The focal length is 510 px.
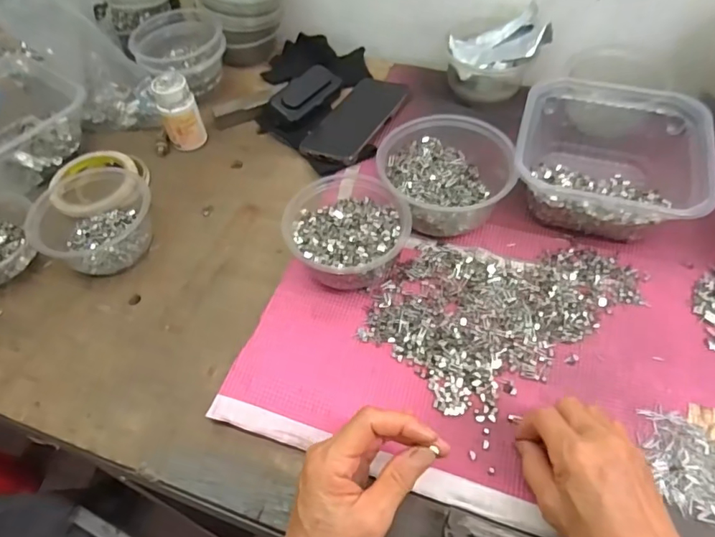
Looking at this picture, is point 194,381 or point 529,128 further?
point 529,128

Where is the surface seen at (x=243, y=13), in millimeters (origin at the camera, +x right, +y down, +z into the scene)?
(-152, -341, 679)

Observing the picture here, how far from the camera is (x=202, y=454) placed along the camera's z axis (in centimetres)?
41.2

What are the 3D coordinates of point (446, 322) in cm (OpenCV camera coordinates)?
(8.0, 4.9, 45.5)

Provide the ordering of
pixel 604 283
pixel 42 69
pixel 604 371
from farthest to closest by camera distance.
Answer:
pixel 42 69 → pixel 604 283 → pixel 604 371

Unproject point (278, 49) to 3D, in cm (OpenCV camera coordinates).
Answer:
(-11.6, -31.9, 73.8)

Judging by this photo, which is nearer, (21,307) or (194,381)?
(194,381)

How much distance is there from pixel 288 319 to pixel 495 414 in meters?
0.197

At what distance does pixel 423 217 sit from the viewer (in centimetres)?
49.2

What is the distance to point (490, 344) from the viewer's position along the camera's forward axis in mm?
442

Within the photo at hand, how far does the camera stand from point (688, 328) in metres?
0.446

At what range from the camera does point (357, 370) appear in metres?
0.440

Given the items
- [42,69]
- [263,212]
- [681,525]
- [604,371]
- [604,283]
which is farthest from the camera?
[42,69]

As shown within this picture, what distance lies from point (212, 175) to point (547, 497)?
0.482m

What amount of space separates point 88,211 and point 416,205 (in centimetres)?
36.4

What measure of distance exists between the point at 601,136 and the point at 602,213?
0.159 meters

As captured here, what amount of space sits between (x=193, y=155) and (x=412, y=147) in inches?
10.89

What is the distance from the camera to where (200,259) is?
1.731 ft

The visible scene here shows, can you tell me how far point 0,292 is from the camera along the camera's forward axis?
20.06 inches

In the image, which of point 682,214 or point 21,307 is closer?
point 682,214

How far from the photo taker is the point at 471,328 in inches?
17.81

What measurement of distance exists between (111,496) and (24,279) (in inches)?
26.03

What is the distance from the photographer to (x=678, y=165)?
0.497 metres
